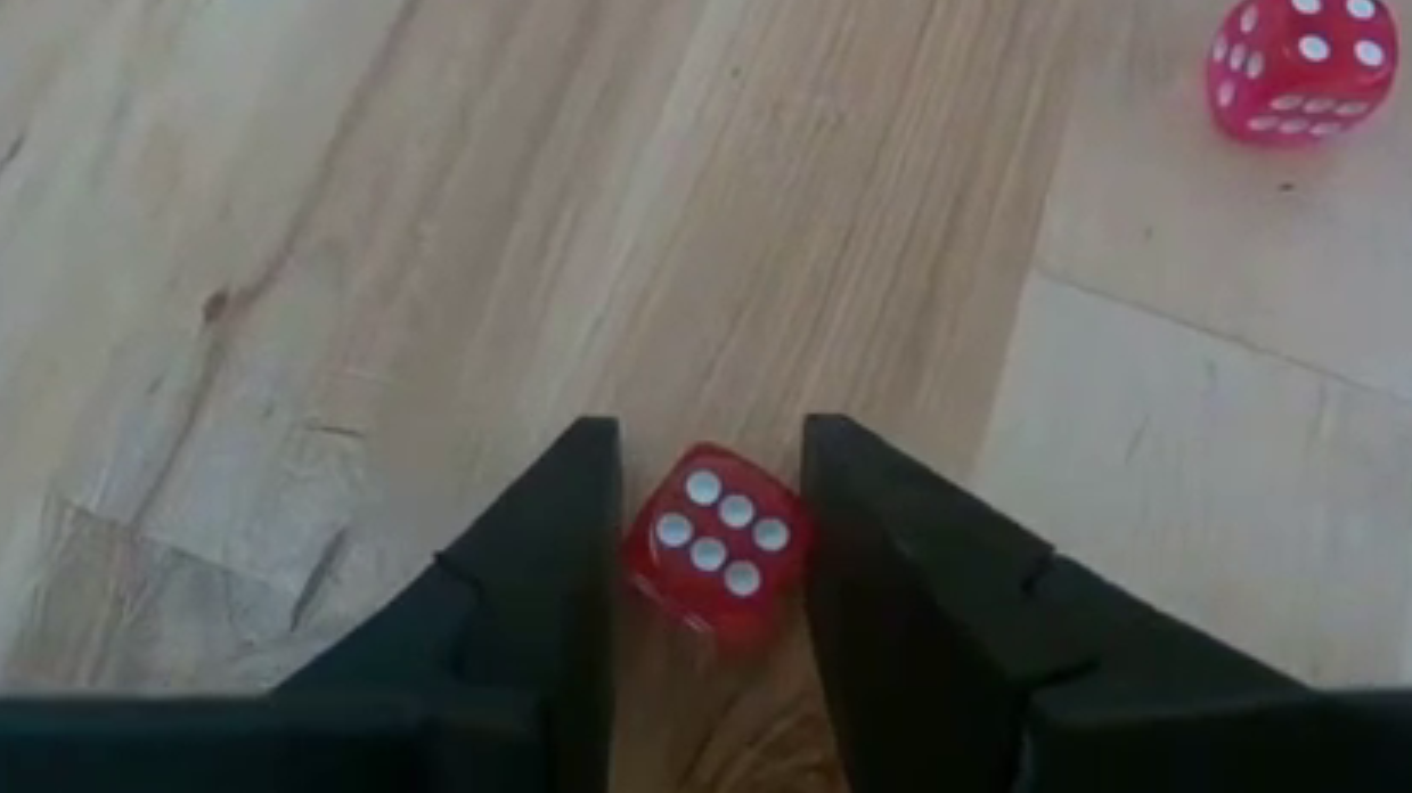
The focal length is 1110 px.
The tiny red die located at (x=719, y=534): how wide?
approximately 0.015 metres
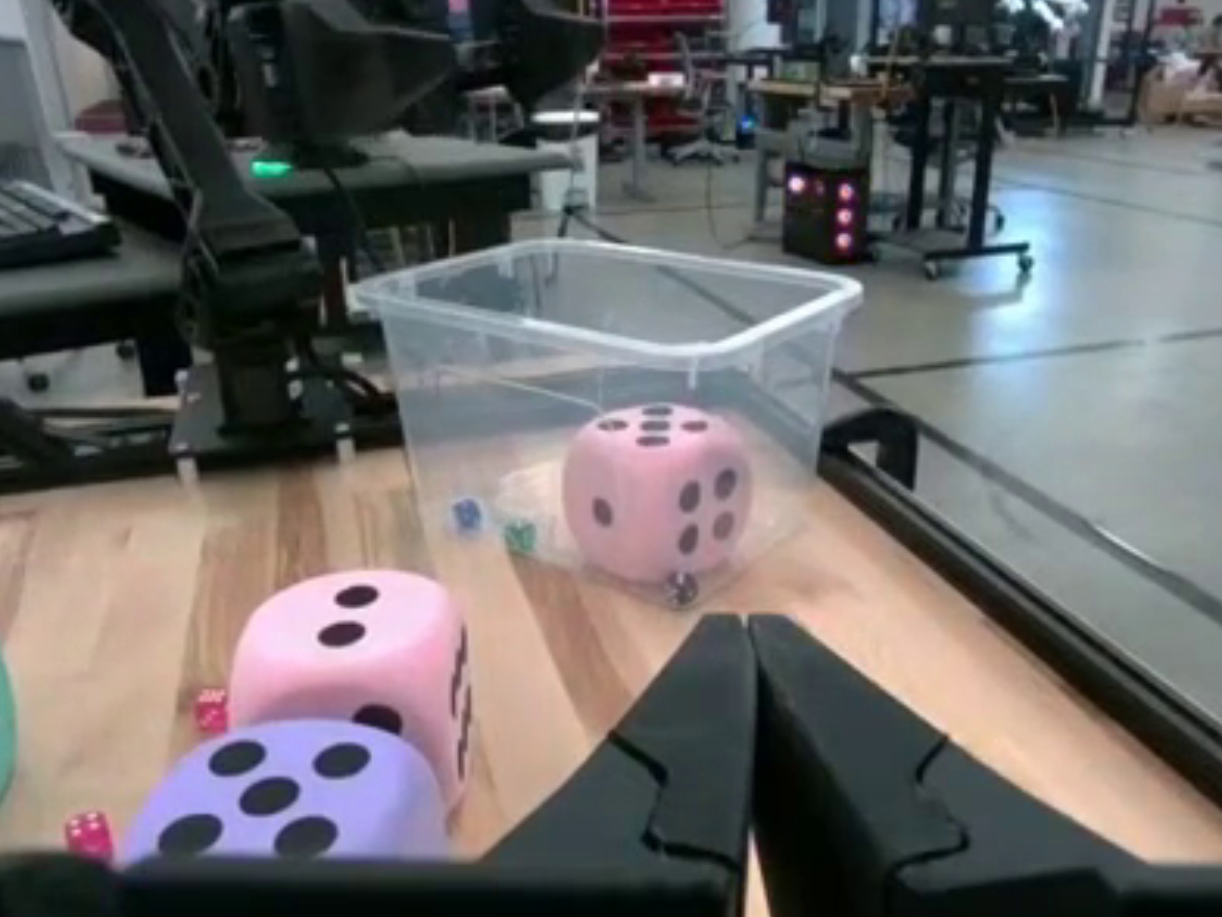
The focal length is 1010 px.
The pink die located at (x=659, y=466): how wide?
approximately 0.104 metres
